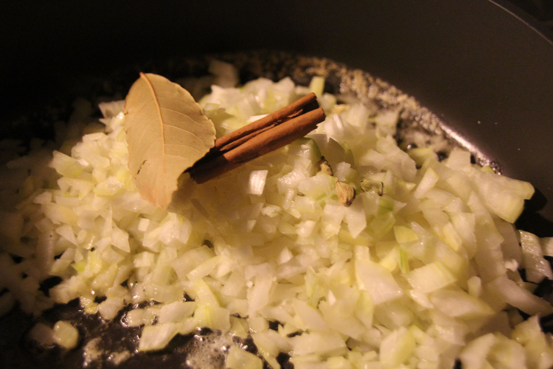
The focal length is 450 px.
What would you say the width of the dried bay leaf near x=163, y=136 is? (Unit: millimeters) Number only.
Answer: 37
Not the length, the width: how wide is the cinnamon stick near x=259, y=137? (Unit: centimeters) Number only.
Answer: 1.4
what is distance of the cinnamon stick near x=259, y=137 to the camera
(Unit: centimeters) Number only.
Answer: 19.8
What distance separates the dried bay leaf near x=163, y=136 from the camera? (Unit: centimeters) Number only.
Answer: 18.5
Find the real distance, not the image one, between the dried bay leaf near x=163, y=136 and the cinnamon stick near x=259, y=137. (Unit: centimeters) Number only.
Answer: 4.1
